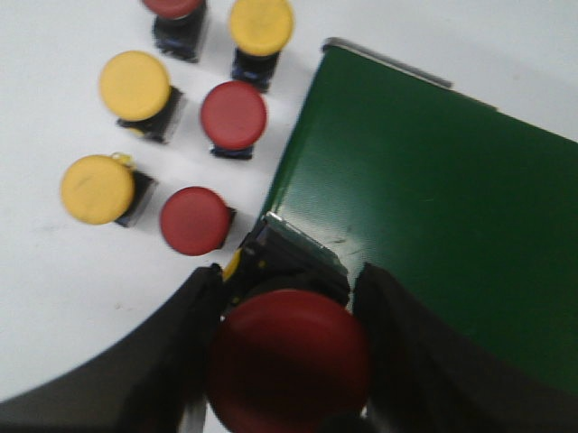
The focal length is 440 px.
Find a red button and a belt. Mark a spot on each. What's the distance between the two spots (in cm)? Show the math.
Red button: at (289, 356), depth ≈ 9.7 cm
Belt: at (433, 226), depth ≈ 26.2 cm
Difference in the image plane ≈ 8.7 cm
Depth difference = 26.2 − 9.7 = 16.5 cm
Distance = √(difference in the image plane² + depth difference²) = √(8.7² + 16.5²) = 18.7 cm
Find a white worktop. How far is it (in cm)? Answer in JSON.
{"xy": [54, 289], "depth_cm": 30.7}
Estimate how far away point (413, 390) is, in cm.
8.2
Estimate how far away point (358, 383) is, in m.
0.10
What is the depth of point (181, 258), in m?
0.32
